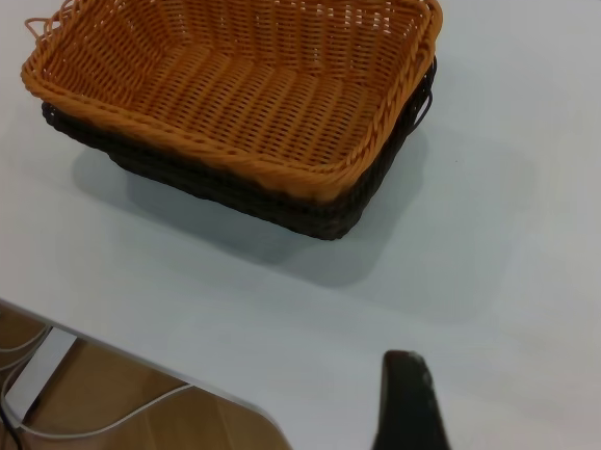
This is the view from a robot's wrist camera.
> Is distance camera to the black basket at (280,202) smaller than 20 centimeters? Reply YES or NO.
NO
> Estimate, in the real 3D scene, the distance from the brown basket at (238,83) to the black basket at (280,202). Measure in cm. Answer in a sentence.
The distance from the brown basket at (238,83) to the black basket at (280,202) is 17.5 centimeters.
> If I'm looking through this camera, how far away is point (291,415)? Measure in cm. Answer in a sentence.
From where the picture was taken, point (291,415) is about 47.3 centimeters away.
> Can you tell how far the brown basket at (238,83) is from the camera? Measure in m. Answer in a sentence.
In this image, the depth of the brown basket at (238,83) is roughly 0.597 meters.
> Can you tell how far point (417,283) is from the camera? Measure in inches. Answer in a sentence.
The camera sees point (417,283) at a depth of 20.7 inches.
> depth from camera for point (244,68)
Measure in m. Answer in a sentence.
The estimated depth of point (244,68) from the camera is 0.608 meters.
